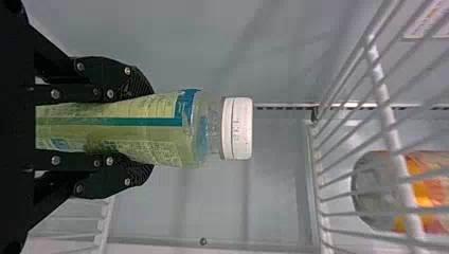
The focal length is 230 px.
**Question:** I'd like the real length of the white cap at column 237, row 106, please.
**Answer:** 0.038 meters

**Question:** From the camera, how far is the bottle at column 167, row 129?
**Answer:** 0.132 meters

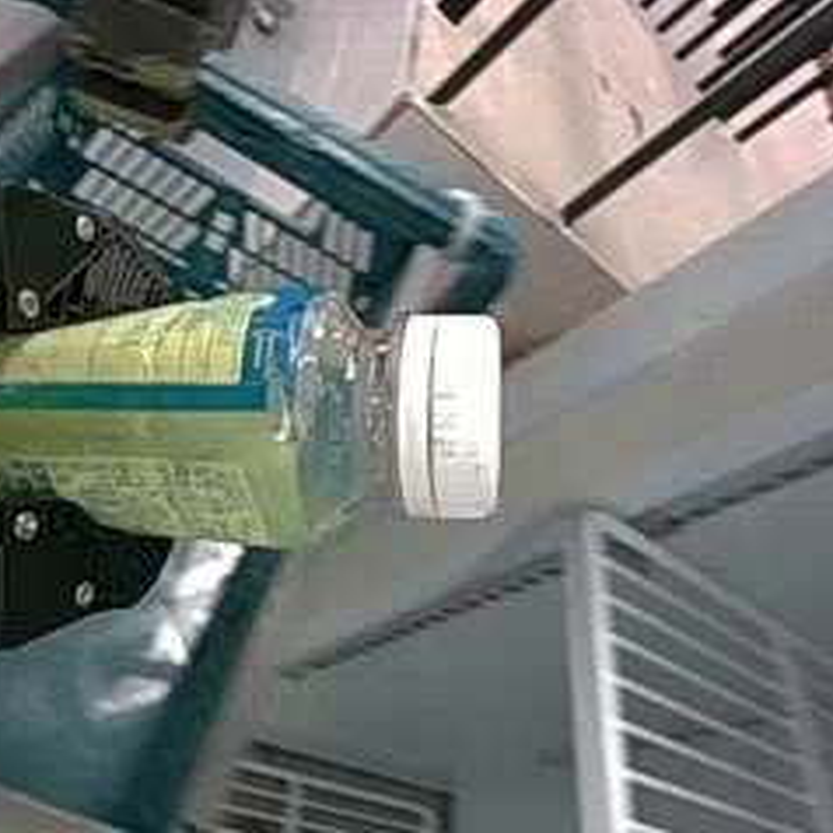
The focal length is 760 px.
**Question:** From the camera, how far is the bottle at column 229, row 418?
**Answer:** 0.135 meters

